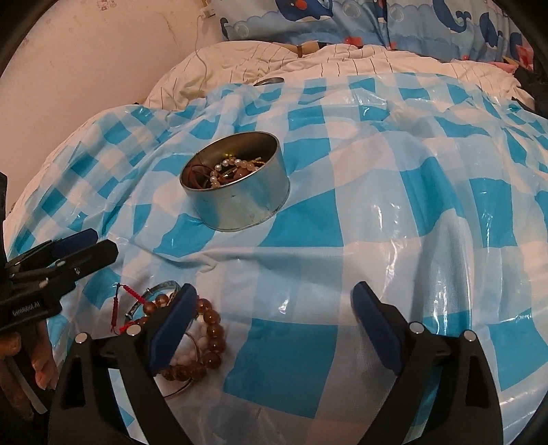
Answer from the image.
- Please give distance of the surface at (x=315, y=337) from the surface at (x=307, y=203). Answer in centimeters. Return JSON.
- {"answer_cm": 10.1}
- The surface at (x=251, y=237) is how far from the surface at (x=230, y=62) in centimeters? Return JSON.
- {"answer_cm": 89.1}
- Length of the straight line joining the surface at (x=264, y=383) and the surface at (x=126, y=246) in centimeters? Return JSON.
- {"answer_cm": 25.0}
